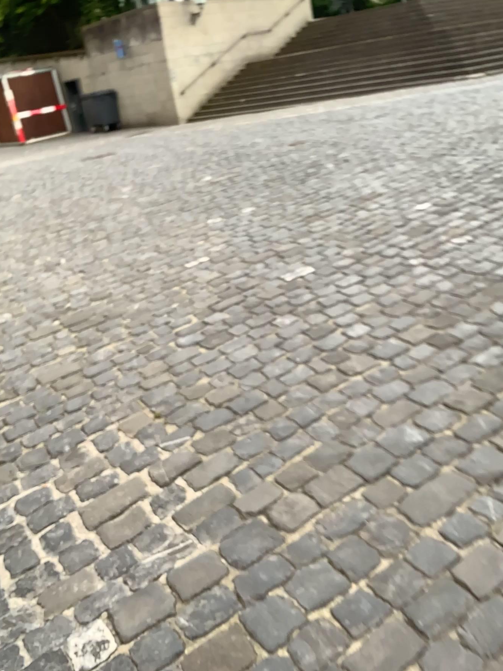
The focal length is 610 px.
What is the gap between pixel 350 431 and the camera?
2.31 metres

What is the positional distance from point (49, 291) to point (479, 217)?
10.2 ft

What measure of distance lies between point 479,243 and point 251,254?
61.2 inches

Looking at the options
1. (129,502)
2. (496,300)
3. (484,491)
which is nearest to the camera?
(484,491)

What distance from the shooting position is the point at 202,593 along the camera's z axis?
1.75 metres

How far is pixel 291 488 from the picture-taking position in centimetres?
208

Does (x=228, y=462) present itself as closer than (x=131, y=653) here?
No

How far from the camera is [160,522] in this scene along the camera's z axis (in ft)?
6.75

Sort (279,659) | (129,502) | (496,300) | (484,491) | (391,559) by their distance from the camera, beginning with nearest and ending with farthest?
(279,659) → (391,559) → (484,491) → (129,502) → (496,300)

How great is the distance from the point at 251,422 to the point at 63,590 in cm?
93

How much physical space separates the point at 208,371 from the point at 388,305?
101 cm

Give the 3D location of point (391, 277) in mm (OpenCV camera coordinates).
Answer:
(810, -336, 3556)

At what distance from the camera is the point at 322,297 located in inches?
137

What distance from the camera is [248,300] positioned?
363 cm

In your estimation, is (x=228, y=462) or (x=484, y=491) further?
(x=228, y=462)

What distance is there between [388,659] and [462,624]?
8.1 inches

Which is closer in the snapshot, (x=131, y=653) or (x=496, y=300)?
(x=131, y=653)

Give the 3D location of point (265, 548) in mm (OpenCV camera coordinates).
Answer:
(43, 642, 1860)

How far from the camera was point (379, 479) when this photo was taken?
2037 millimetres

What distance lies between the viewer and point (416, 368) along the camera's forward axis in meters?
2.61

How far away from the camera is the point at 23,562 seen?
2.03 metres

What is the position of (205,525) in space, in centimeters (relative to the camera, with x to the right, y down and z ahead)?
(-15, 62, 200)

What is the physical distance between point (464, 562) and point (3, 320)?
3.32 metres
